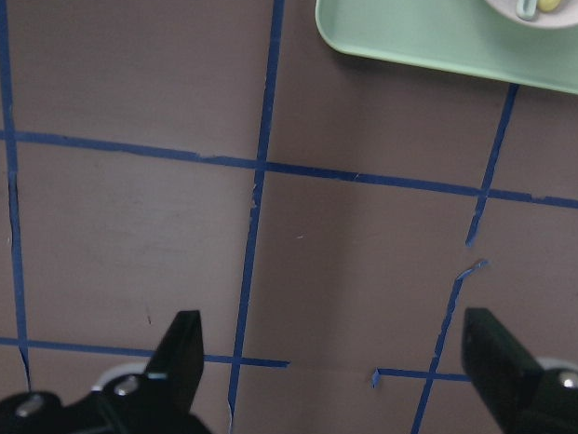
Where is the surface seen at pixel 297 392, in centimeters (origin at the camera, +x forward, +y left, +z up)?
(52.8, -1.0, -21.2)

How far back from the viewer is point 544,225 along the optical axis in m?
0.47

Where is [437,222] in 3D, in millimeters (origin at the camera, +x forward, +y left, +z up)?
(465, -160, -5)

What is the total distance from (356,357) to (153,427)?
46.5 centimetres

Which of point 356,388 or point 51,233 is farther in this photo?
point 356,388

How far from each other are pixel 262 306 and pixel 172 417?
41.0 centimetres

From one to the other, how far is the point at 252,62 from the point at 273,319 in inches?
10.82

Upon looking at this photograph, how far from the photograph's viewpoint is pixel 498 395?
117mm

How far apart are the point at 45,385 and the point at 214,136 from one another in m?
0.35

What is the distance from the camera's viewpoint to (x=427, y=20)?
399mm

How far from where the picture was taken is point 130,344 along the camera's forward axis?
49.4 centimetres

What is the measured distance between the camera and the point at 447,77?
0.42 metres

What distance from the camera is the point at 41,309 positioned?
47.6 cm

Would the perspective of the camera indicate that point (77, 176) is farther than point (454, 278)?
No

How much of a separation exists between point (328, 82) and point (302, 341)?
288 millimetres

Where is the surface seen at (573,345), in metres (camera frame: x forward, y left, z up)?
(0.526, -0.351, -0.159)

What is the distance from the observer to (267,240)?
46.3 centimetres

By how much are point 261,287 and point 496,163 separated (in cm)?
28.2

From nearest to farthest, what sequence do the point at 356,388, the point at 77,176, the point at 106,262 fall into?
the point at 77,176
the point at 106,262
the point at 356,388

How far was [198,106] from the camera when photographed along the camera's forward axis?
416 millimetres

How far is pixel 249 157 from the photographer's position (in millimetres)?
434

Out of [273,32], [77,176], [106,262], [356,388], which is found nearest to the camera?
[273,32]

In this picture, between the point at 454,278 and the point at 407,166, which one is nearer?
the point at 407,166
